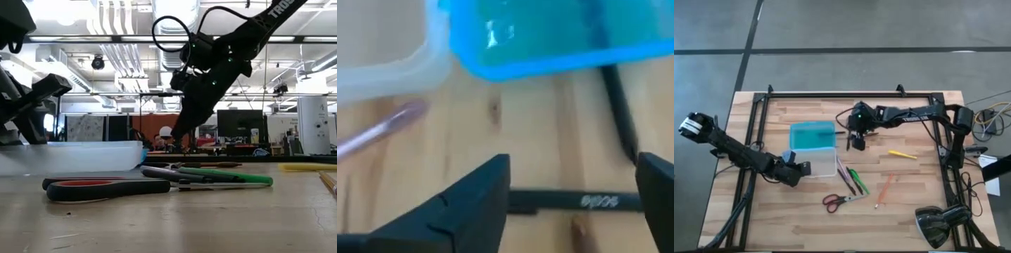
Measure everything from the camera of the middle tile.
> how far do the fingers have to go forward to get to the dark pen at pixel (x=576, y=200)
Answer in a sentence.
Depth-wise, along the approach, the dark pen at pixel (x=576, y=200) lies in front of the fingers by 1.7 inches.
